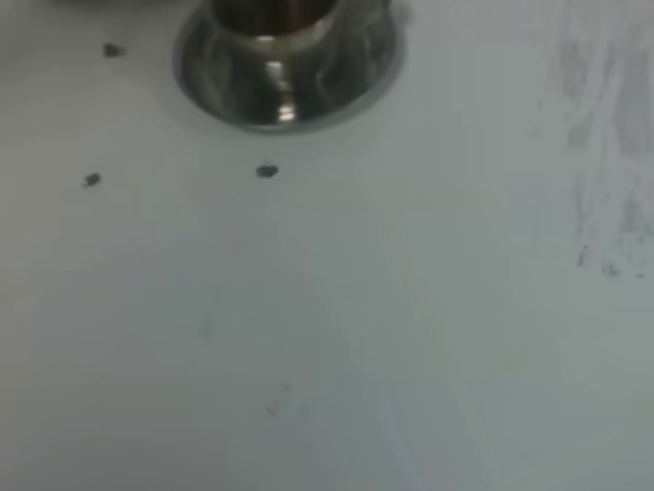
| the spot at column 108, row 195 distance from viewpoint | 47.0 cm |
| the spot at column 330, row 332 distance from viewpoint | 41.5 cm |
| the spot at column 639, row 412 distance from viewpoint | 38.0 cm |
